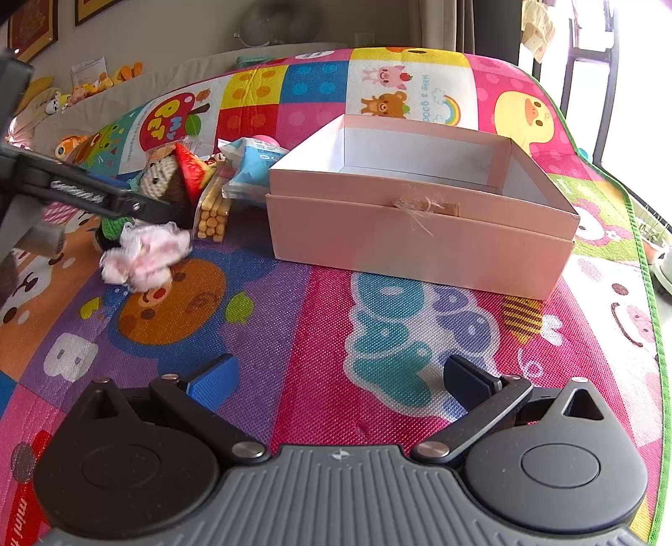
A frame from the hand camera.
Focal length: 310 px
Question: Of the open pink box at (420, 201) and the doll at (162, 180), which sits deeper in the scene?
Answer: The doll.

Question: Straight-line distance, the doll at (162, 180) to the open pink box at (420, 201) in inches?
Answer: 8.2 in.

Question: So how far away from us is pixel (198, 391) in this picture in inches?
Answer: 3.7 in.

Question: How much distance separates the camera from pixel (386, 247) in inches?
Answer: 7.6 in.

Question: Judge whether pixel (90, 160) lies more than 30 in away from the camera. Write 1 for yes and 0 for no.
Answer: 0

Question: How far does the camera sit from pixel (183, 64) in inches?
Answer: 34.7 in.

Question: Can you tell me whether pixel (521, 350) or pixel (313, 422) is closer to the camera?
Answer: Pixel (313, 422).

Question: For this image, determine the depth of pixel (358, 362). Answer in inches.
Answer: 6.2 in.

